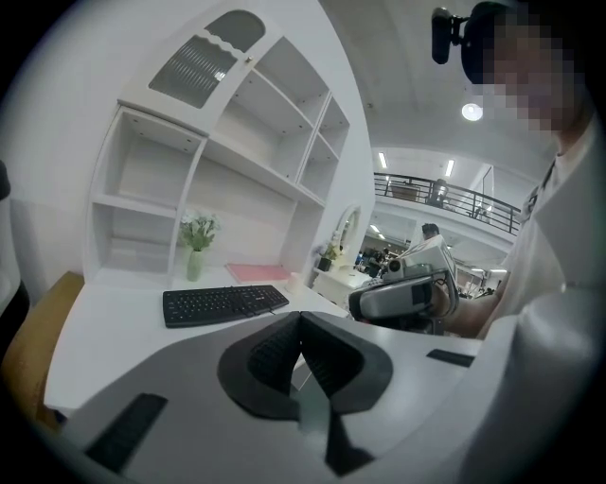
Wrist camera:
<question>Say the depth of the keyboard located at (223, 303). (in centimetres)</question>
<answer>39.9</answer>
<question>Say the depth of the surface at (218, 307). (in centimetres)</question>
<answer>37.4</answer>
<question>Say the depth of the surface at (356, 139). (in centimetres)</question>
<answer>129.1</answer>
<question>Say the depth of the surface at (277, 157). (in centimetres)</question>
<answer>71.0</answer>
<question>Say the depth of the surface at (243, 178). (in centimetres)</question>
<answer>66.8</answer>
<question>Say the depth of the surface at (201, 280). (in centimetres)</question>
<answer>50.6</answer>
